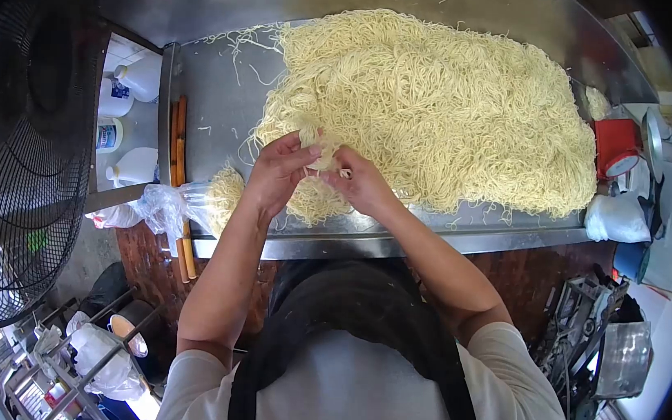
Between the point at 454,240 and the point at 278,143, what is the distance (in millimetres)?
514

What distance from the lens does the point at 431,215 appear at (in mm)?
599

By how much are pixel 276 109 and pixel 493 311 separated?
556 millimetres

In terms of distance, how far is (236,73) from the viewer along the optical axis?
52.5cm

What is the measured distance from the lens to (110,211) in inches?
41.40

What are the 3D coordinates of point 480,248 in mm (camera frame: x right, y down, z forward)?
(397, 101, 602)

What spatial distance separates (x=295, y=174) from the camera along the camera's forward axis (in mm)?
375

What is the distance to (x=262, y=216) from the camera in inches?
13.20

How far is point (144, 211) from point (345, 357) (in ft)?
1.572

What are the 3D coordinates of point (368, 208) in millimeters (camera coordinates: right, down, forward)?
(49, -2, 381)

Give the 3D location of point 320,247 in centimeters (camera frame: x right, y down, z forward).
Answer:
(-3.6, 8.7, 57.8)

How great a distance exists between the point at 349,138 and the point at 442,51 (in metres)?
0.318

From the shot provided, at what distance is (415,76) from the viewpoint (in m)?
0.408

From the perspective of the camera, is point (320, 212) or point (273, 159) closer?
point (273, 159)

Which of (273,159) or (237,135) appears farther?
(237,135)

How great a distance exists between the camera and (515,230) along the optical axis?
0.603 m

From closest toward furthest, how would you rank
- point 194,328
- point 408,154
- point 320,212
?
1. point 194,328
2. point 408,154
3. point 320,212

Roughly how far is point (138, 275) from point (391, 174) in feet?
6.659

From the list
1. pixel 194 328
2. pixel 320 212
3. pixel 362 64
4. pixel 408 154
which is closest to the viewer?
pixel 194 328

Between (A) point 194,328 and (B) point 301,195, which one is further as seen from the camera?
(B) point 301,195

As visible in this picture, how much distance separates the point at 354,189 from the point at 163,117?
20.98 inches

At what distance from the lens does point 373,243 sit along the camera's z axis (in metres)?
0.585

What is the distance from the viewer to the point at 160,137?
0.518 m
